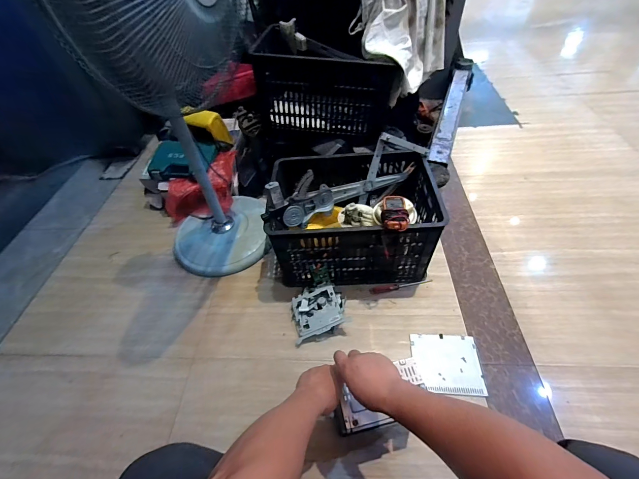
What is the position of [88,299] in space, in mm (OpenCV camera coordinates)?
(-826, 215, 1059)

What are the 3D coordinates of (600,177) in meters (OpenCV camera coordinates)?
(1.154, -0.253, 1.218)

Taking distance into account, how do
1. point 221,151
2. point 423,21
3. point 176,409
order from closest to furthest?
point 176,409 < point 423,21 < point 221,151

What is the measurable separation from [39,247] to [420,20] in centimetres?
173.0

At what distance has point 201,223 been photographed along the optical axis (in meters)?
1.21

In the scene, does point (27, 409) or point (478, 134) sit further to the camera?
point (478, 134)

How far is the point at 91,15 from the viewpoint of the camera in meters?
0.40

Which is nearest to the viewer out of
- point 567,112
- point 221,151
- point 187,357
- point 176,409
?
point 176,409

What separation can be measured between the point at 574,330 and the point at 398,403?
77.5cm

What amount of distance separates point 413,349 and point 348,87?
876 millimetres

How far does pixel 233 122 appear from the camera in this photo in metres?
1.49

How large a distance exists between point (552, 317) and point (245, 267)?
3.261 feet

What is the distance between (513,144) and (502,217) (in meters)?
0.50

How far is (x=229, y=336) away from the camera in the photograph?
0.92 m

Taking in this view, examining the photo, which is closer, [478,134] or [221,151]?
[221,151]

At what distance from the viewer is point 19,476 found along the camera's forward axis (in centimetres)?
72.1

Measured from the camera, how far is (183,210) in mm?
1238

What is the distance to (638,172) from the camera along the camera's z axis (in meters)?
1.19

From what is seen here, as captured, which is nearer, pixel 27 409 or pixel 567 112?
pixel 27 409

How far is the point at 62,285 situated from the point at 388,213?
1203 mm

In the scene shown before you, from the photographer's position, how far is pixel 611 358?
810 millimetres

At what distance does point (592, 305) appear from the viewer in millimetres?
912

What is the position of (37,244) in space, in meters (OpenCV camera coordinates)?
(-1.198, 0.020, 1.259)
